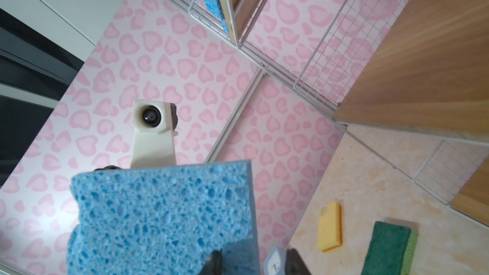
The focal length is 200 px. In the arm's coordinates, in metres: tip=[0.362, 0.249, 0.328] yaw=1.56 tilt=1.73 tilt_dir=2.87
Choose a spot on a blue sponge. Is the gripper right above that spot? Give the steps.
Blue sponge: at (157, 217)
Going straight down, the gripper lands at: (250, 260)
Offset right in the image ≈ -0.010 m
Offset up in the image ≈ 0.008 m
Image right, in the arm's axes = (cos(yaw), sin(yaw)) = (cos(1.56), sin(1.56)) = (0.011, 1.000)
Image up, in the arm's axes = (-sin(yaw), cos(yaw)) = (-1.000, 0.011)
Move = offset right * image right + offset up * image up = -0.010 * (0.011, 1.000) + 0.008 * (-1.000, 0.011) = (-0.008, -0.010) m
Target = tip + move = (0.362, 0.249) + (-0.008, -0.010) = (0.354, 0.239) m
Length of the move = sqrt((-0.008)^2 + (-0.010)^2) = 0.013 m
Lined up (within 0.02 m)? 0.013 < 0.02, so yes
